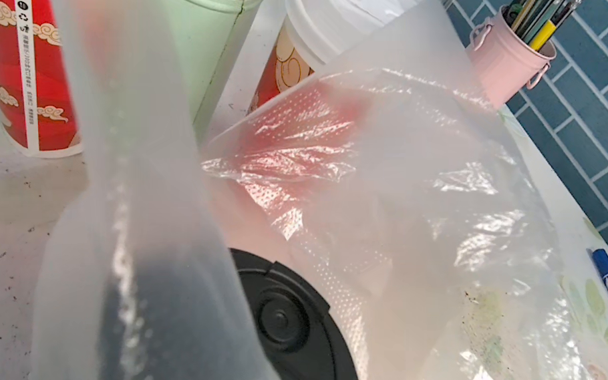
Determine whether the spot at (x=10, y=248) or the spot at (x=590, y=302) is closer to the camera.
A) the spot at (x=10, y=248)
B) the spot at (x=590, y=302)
A
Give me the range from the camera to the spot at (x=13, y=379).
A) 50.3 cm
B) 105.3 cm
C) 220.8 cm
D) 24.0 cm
D
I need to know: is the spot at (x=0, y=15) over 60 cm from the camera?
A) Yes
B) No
B
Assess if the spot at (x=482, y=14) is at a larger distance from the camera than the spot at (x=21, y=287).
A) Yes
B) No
A
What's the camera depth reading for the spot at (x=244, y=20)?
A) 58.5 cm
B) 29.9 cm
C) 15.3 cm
B
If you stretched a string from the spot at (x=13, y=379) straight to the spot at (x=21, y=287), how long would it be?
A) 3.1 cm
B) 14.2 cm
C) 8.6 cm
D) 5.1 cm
D
